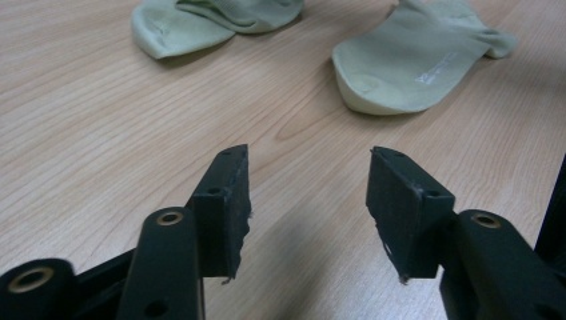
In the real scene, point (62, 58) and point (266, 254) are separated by 6.7in, point to point.
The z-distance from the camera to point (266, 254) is 4.7in.
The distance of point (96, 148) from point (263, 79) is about 3.9in.
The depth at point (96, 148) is 5.5in.
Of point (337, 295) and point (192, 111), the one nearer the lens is point (337, 295).
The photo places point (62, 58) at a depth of 6.8in.
